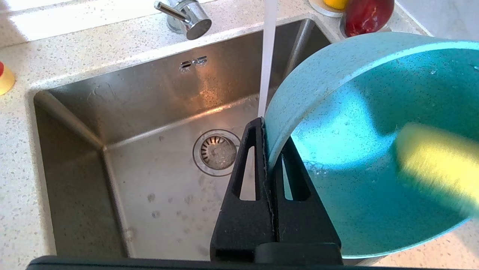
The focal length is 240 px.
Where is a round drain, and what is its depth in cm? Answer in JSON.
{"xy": [217, 144], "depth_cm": 57.6}
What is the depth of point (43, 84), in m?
0.362
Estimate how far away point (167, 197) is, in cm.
51.4
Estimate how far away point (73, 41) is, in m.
0.397
